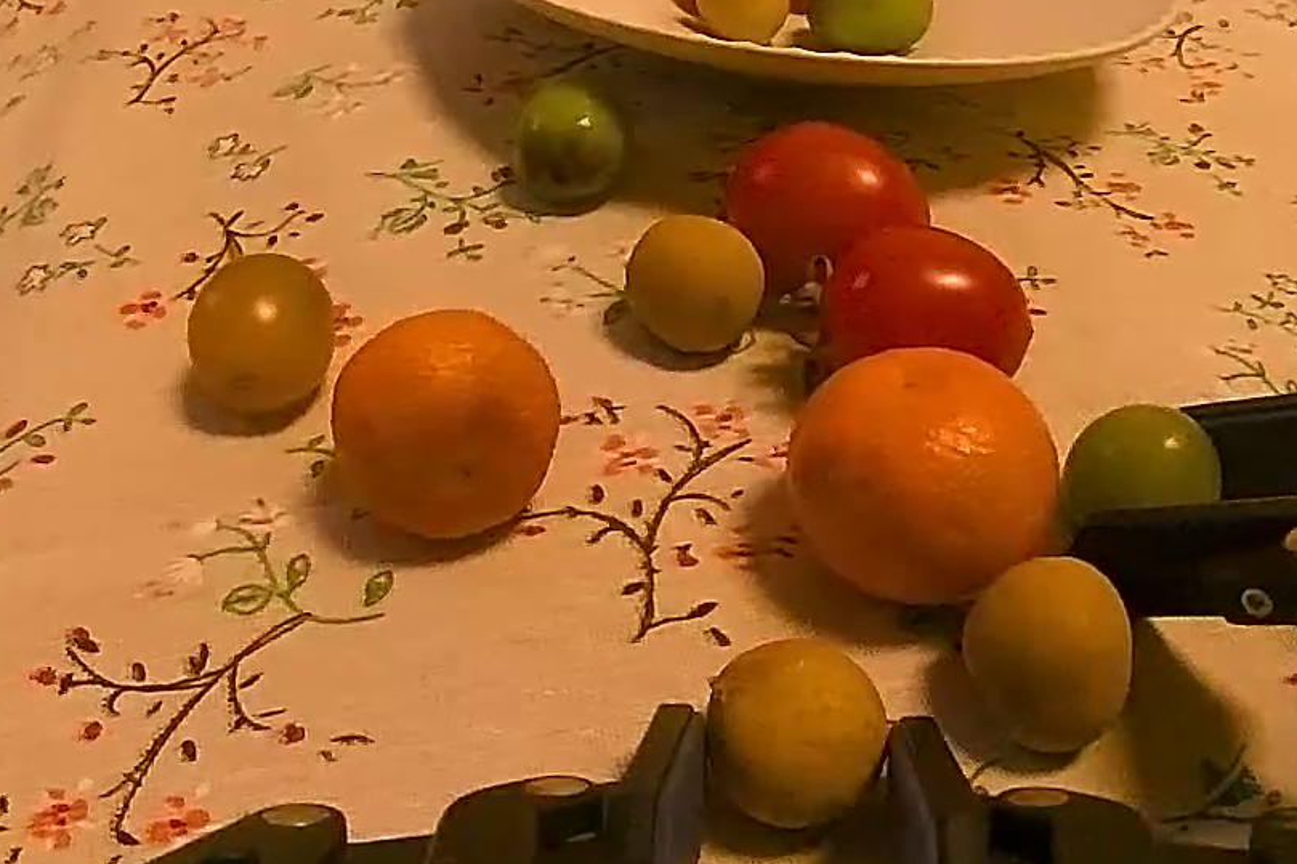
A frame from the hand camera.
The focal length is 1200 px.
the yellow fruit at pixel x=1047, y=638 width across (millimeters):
25
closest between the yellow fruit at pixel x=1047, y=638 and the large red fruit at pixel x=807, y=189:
yellow fruit
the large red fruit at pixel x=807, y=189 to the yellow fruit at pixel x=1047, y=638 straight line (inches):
4.1
